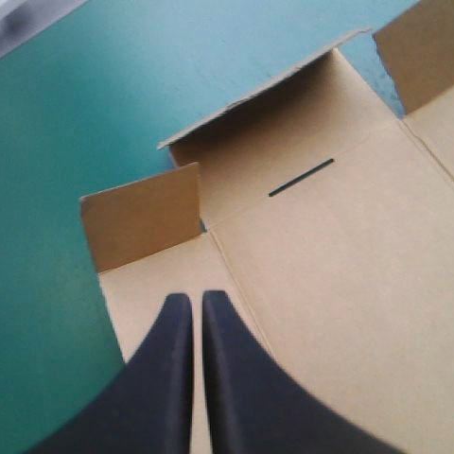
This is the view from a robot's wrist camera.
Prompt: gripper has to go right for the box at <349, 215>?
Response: Yes.

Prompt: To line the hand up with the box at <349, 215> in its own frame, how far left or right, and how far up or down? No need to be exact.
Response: 13 cm to the right and 7 cm down.

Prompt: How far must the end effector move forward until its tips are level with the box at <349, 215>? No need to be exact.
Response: 24 cm.

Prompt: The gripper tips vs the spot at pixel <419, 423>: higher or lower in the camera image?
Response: Higher.

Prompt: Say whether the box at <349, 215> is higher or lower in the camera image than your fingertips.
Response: Higher.

